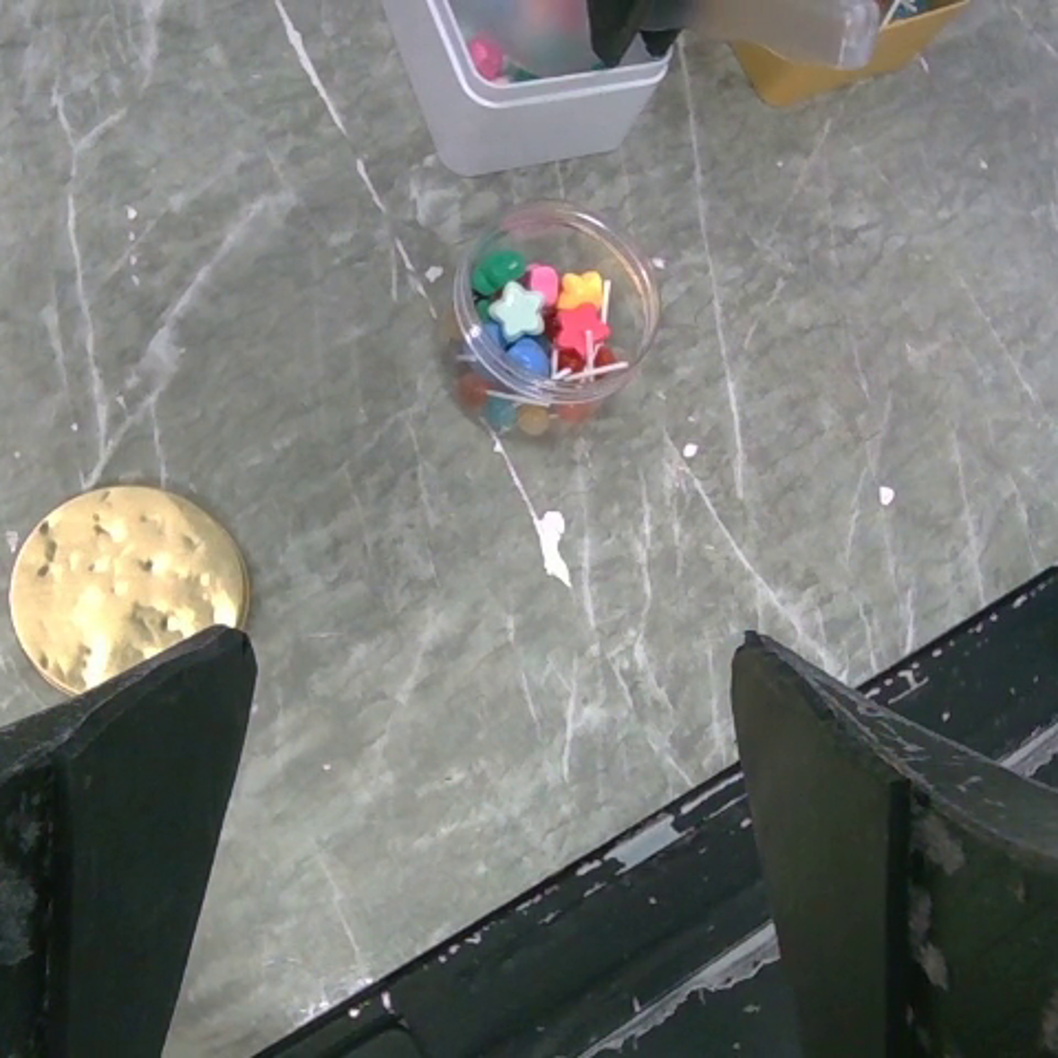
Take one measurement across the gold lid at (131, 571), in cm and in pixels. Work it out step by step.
Physical size ≈ 8.2 cm
Endpoints: (12, 621), (228, 532)
Apparent size = √((228 − 12)² + (621 − 532)²) = 234 px
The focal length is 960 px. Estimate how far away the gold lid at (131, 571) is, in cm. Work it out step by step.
Depth = focal length × physical size / apparent size = 960 × 8.2 / 234 = 33.6 cm
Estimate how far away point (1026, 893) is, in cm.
6.2
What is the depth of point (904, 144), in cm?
52.3
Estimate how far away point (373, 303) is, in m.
0.416
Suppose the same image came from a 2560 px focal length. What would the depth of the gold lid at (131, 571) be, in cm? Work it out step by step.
Depth = focal length × physical size / apparent size = 2560 × 8.2 / 234 = 89.7 cm
